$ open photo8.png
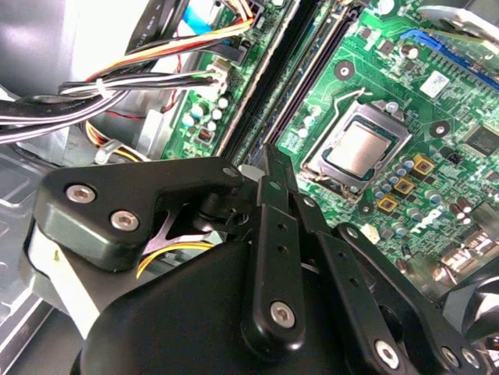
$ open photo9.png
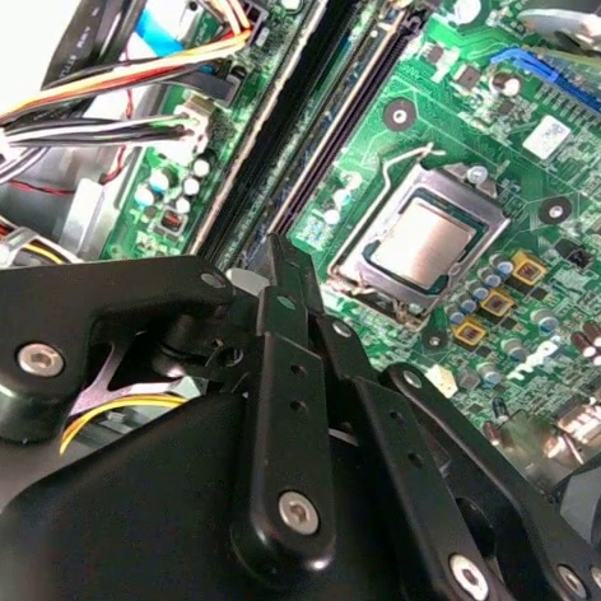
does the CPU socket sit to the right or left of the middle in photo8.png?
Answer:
right
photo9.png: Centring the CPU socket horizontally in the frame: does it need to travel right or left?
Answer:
left
